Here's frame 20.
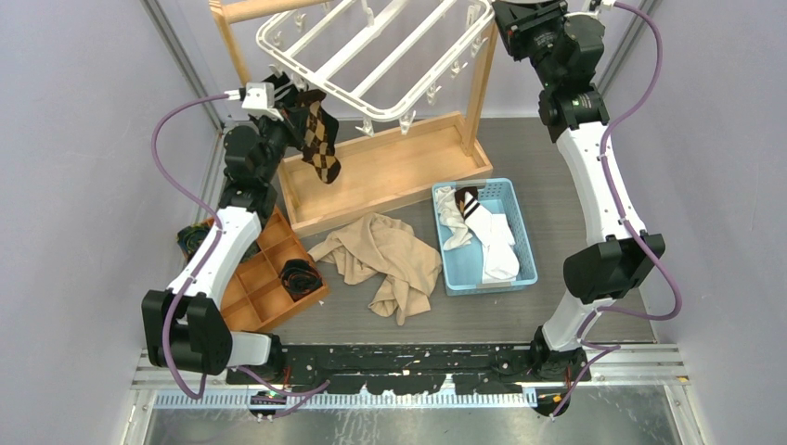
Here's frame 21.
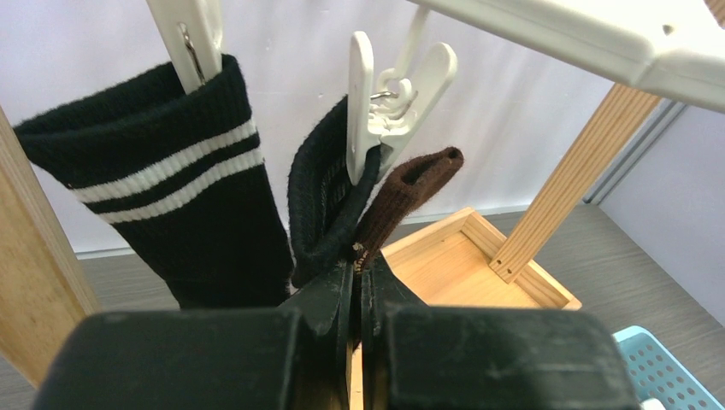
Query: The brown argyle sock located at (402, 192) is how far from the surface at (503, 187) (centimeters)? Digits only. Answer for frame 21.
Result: 68.5
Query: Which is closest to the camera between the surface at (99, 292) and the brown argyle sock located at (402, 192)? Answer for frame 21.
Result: brown argyle sock located at (402, 192)
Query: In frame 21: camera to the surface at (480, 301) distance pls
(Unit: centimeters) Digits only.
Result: 57.4
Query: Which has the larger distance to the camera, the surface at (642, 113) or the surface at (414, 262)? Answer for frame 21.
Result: surface at (414, 262)
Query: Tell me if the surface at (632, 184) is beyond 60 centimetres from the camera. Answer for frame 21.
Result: yes
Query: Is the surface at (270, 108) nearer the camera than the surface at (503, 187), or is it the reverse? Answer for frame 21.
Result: surface at (270, 108)
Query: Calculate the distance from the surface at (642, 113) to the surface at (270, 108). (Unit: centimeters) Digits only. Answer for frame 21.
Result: 42.3
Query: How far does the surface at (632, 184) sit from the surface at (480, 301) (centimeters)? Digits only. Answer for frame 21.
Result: 50.8
